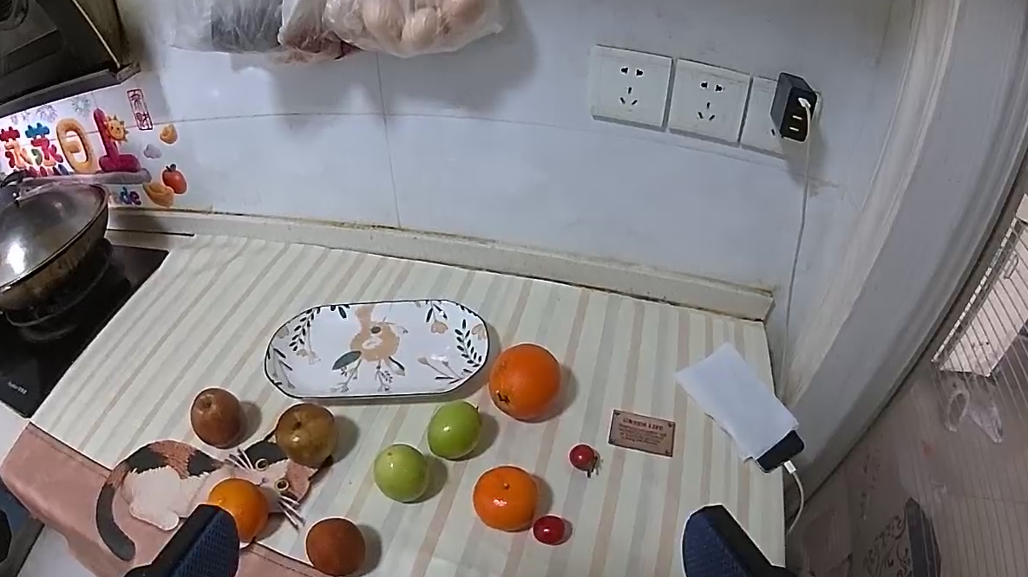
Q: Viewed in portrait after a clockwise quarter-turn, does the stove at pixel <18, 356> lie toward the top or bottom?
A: Top.
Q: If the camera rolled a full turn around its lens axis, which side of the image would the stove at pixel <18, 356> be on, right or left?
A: Left.
